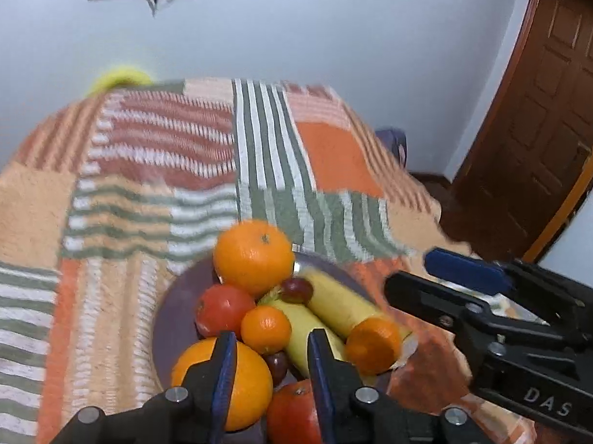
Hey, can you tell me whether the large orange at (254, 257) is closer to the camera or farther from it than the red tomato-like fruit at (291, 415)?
farther

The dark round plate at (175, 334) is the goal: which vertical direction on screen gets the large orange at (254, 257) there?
down

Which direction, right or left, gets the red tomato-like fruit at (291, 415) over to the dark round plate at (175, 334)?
left

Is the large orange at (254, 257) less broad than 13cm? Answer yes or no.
yes

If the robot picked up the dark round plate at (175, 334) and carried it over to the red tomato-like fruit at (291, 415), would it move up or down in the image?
down

